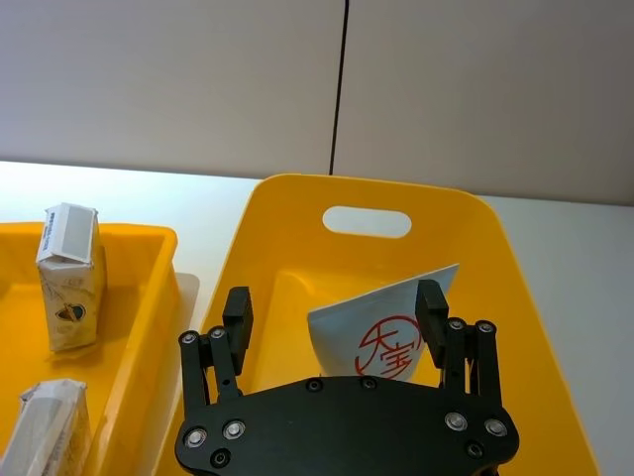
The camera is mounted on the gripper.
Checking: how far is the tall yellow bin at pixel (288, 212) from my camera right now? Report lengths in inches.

14.2 inches from the camera.

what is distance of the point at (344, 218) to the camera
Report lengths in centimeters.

I'd say 47.3 centimeters.

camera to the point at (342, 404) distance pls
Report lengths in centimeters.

About 11.2 centimeters from the camera.

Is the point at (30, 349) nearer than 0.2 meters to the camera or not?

no

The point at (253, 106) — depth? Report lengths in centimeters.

The camera is 46.1 centimeters from the point at (253, 106).

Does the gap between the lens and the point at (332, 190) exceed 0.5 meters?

no

